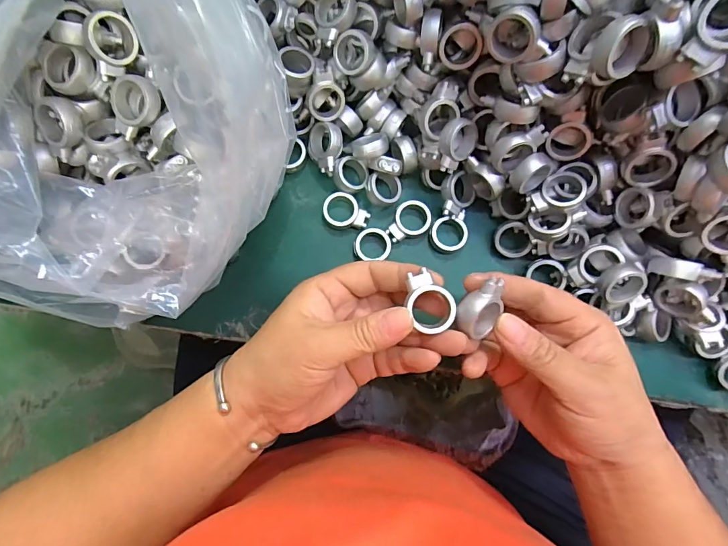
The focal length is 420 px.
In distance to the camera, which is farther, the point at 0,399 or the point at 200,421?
the point at 0,399

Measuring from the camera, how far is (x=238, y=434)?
8.90 inches

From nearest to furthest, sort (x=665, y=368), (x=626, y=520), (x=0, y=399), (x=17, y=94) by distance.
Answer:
1. (x=17, y=94)
2. (x=626, y=520)
3. (x=665, y=368)
4. (x=0, y=399)

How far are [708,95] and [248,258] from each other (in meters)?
0.291

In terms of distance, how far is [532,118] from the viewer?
0.255m

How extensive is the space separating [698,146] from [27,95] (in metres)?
0.370

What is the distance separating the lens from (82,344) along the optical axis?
975 millimetres

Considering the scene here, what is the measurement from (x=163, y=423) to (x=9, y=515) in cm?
8.8

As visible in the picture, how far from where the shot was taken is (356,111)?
0.986 feet

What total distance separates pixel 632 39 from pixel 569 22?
3.2 centimetres

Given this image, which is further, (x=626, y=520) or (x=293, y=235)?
(x=293, y=235)

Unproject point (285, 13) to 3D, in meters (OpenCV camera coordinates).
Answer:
(-0.050, -0.163, 0.258)

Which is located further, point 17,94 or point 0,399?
point 0,399

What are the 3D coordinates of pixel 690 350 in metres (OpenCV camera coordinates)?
(0.225, 0.054, 0.304)

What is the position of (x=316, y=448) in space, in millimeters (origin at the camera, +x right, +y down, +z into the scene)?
(-41, 148, 347)

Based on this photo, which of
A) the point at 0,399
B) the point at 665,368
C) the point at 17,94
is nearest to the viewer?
the point at 17,94

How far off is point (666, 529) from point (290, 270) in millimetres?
265

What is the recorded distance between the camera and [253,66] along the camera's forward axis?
24.5cm

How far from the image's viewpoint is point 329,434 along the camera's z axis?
0.387 metres

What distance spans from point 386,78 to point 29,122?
214mm

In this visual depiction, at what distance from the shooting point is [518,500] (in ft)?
1.369

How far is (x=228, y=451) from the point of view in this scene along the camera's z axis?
226mm

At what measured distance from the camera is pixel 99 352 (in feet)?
3.219
